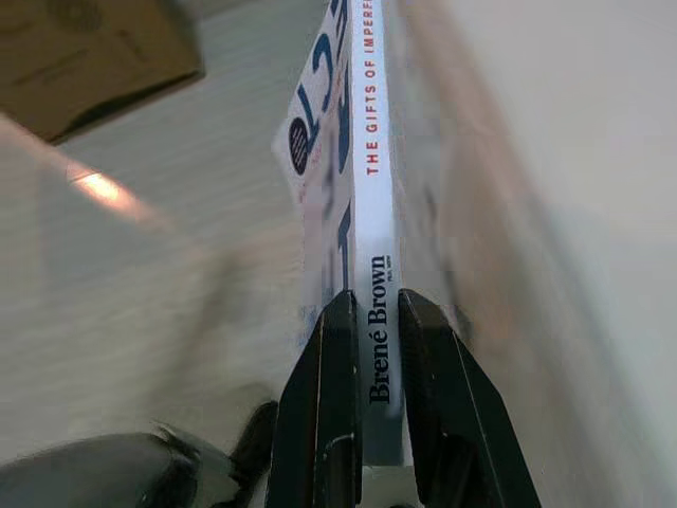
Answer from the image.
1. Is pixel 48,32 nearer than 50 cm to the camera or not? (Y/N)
N
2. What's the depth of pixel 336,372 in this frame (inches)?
2.9 in
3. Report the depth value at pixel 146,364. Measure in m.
0.847 m
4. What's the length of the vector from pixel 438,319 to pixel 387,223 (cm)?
2.9 cm
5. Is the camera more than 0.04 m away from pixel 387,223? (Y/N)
Y
